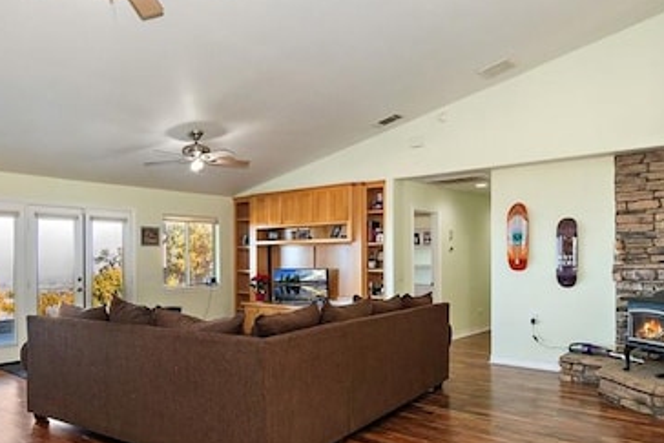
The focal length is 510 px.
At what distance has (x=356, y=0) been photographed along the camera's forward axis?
384 cm

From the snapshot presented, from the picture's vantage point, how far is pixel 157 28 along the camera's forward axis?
3653mm

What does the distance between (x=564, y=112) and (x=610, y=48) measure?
0.67 meters

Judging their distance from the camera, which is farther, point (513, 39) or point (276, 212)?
point (276, 212)

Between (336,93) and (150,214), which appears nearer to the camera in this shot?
(336,93)

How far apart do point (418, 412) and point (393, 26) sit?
3101 mm

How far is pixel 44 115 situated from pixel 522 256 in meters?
5.29

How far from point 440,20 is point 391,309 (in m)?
2.35

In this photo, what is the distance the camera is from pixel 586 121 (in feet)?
18.4

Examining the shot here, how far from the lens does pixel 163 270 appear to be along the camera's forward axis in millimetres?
7509

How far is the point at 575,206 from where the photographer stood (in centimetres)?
597

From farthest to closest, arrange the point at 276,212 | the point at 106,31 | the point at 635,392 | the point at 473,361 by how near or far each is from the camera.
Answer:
the point at 276,212 > the point at 473,361 > the point at 635,392 > the point at 106,31

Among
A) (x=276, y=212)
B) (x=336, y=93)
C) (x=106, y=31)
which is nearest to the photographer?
(x=106, y=31)

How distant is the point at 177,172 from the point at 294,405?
4.79 meters

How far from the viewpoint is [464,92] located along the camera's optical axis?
20.1ft

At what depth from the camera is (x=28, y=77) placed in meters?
3.88

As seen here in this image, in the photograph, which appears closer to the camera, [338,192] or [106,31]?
[106,31]

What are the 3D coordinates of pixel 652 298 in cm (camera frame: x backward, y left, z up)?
(-483, -273, -69)

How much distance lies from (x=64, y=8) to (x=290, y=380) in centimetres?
275

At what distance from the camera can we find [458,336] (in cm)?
821

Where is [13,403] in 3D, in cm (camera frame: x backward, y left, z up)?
(-409, 280, -160)

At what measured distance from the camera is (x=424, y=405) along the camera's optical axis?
4.43m

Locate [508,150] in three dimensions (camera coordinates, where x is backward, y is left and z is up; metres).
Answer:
(-6.02, -1.88, 0.75)
